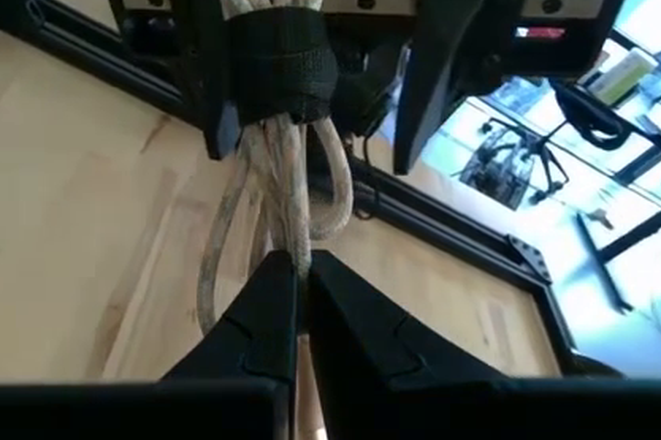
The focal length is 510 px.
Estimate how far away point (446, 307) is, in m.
0.57
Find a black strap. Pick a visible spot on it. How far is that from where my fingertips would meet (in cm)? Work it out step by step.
Where the fingertips would meet: at (307, 269), depth ≈ 10.9 cm
Black strap: at (271, 64), depth ≈ 9.9 cm
Forward = object depth - fingertip depth = 9.9 - 10.9 = -1.0 cm
Right of the fingertips ≈ -0.8 cm
Down from the fingertips ≈ -4.1 cm
Distance = √(forward² + right² + down²) = √((-1.0)² + (-0.8)² + (-4.1)²) = 4.3 cm
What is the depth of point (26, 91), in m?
0.49
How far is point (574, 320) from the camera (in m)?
2.42
